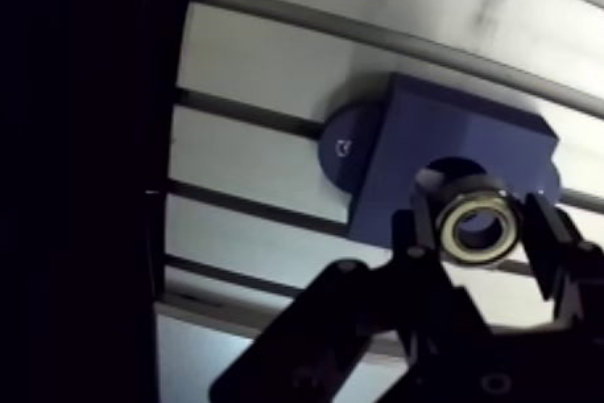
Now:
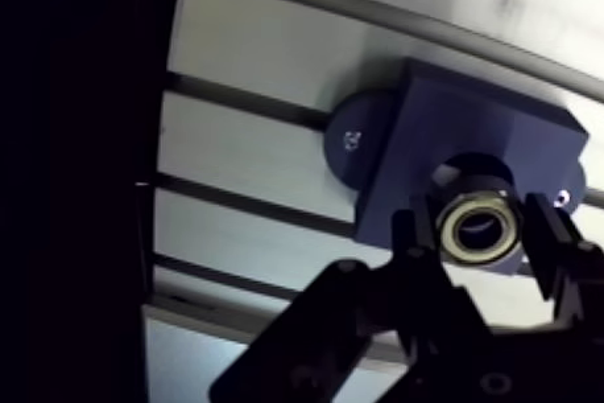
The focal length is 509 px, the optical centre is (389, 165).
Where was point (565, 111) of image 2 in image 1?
[538, 118]
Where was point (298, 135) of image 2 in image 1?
[295, 144]
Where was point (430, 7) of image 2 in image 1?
[411, 26]
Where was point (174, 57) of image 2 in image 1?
[183, 74]
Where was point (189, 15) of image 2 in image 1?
[195, 36]
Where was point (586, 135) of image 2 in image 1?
[556, 139]
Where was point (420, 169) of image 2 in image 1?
[406, 173]
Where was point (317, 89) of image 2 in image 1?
[311, 102]
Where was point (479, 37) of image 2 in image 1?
[457, 52]
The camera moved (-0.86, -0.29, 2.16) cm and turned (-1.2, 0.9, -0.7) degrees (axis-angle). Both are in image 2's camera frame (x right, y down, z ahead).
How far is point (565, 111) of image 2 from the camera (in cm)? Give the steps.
Match in image 1: (538, 118)
Lens distortion: too large to triangulate
Estimated depth ≈ 20.3 cm
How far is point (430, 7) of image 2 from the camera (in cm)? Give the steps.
Match in image 1: (411, 26)
Lens distortion: small
With the camera's turn undone = (411, 26) rotated by (1.2, -0.9, 0.7) degrees = (405, 15)
Shift in x = 405 - 430 = -25 px
Pixels from centre = 405 - 389 = 16 px
Depth = (focal length · move right - pixels from centre · move ahead) / shift = (509 · (-0.86) - 16 · 2.16) / (-25) = (-437.74 - 34.56) / (-25) = -472.3 / (-25) = 18.9 cm
